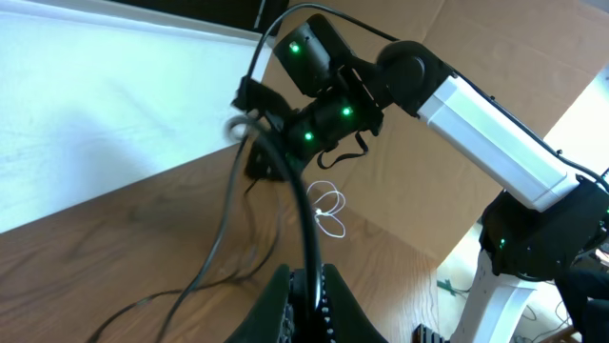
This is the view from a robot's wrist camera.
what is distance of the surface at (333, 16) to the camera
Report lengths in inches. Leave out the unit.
34.7
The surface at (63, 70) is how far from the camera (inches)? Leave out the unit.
18.2
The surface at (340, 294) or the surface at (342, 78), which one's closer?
surface at (340, 294)
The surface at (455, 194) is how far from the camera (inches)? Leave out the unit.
37.2
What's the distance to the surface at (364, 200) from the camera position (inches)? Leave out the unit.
41.6
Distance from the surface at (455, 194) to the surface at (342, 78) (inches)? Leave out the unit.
30.1
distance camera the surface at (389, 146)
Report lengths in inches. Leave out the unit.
38.1
